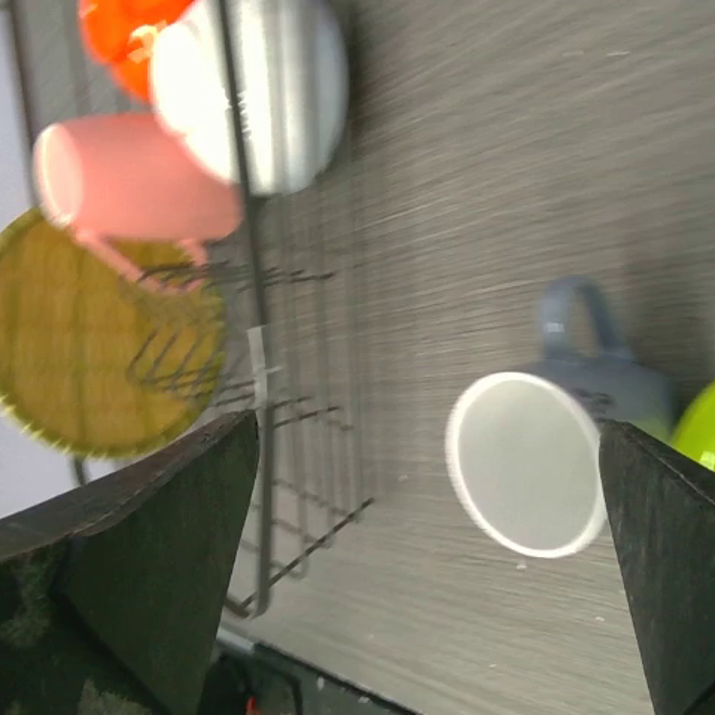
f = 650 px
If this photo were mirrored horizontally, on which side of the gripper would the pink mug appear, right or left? Right.
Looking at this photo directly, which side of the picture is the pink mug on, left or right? Left.
